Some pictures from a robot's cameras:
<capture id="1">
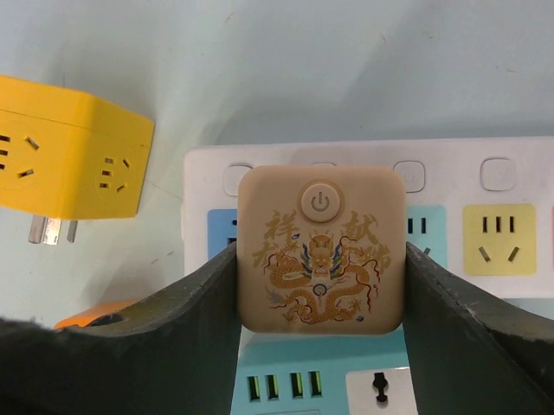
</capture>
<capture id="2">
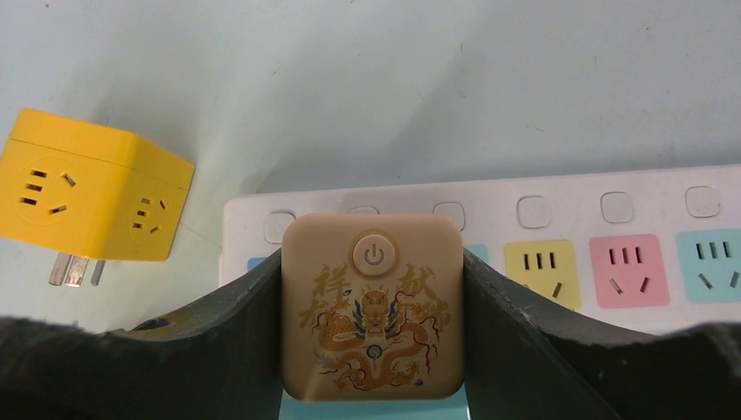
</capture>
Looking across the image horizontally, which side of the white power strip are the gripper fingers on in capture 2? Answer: Left
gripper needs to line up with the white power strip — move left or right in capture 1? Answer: Right
